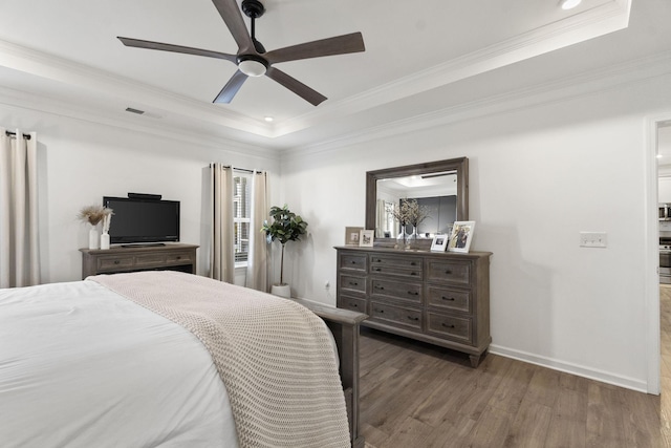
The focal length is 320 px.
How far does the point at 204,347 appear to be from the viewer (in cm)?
113

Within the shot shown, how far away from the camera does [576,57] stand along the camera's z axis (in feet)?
7.97

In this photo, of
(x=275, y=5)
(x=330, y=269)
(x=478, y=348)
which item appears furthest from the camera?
(x=330, y=269)

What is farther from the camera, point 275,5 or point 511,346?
point 511,346

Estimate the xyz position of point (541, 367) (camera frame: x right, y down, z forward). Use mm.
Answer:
(1812, 1264, 2812)

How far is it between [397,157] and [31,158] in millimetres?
3785

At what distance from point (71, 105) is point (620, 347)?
556cm

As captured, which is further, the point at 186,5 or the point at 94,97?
the point at 94,97

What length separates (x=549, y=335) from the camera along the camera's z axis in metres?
2.83

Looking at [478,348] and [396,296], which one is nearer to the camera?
[478,348]

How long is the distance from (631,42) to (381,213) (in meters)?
2.57

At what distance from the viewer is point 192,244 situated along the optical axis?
406 cm

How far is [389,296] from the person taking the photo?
3.35 meters

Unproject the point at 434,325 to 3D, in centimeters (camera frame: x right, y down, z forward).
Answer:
(94, 96, 302)

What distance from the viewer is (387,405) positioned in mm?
2203

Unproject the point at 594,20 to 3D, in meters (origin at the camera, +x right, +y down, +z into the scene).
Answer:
(1.78, -1.39, 2.19)

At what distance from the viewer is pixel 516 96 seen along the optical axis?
119 inches

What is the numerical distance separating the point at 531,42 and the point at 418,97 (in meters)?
0.97

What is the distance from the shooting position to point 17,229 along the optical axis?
3.00 metres

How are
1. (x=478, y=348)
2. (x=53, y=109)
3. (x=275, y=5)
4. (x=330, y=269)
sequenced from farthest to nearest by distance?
(x=330, y=269)
(x=53, y=109)
(x=478, y=348)
(x=275, y=5)

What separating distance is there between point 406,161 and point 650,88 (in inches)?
82.6

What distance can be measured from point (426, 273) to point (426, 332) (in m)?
0.56

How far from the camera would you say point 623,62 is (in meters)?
2.49
